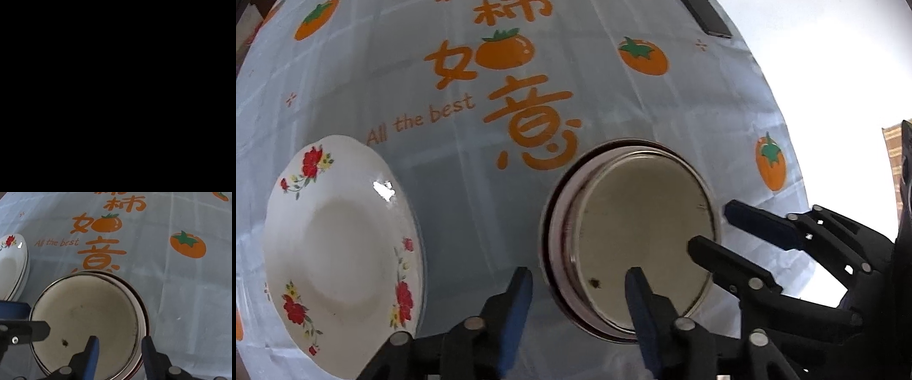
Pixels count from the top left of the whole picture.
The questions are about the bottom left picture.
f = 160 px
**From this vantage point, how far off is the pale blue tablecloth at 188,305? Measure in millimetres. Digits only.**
199

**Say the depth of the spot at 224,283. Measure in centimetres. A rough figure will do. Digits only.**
20

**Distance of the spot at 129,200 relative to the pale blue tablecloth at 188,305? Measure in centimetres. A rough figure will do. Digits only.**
24

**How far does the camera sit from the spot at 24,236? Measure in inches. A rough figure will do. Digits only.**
12

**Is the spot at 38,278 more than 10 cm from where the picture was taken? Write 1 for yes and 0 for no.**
1

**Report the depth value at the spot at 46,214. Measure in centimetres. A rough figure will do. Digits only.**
33

